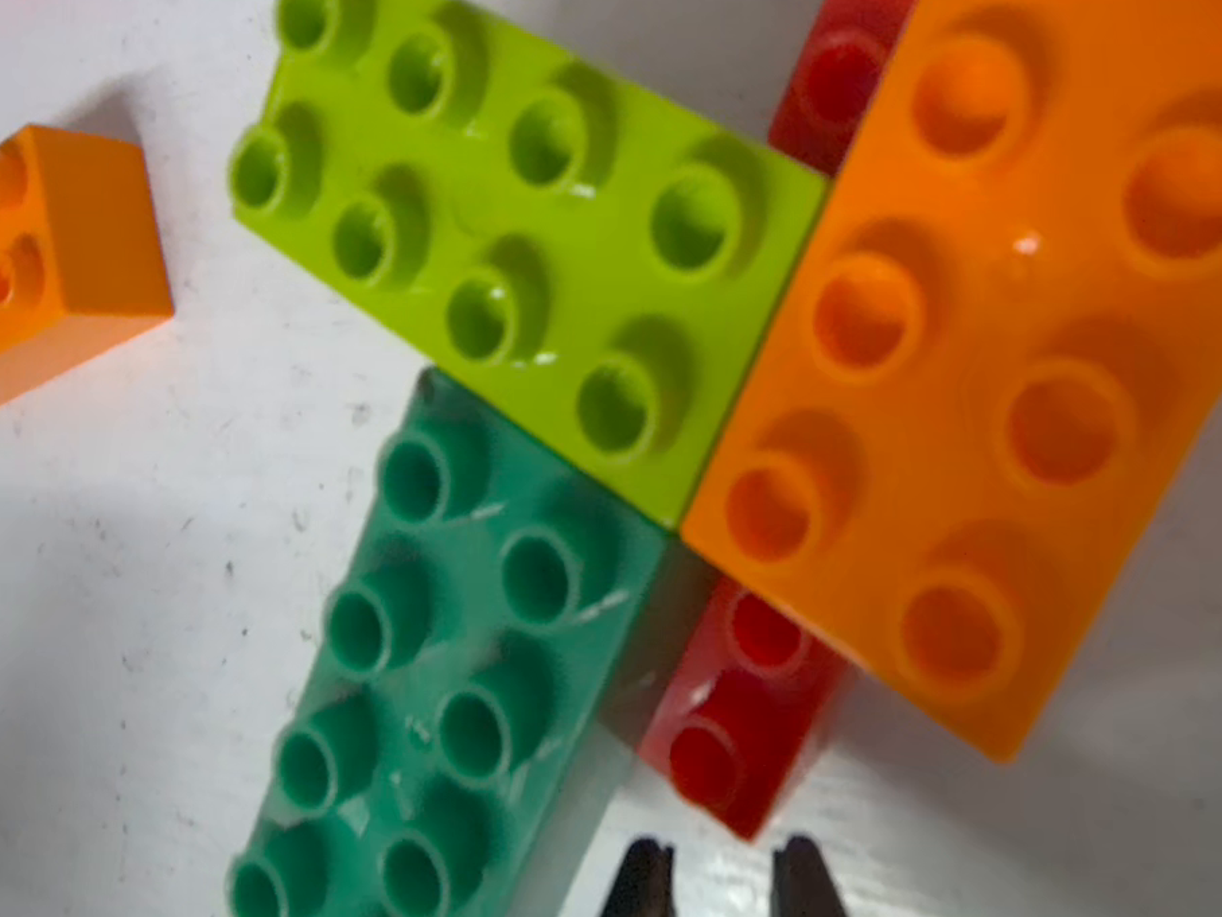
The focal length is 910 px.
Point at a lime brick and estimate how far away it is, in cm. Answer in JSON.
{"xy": [540, 229], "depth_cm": 8.5}
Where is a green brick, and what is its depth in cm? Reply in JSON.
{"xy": [442, 731], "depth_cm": 8.6}
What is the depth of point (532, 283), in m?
0.085
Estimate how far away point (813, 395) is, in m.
0.074
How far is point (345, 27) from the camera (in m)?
0.091
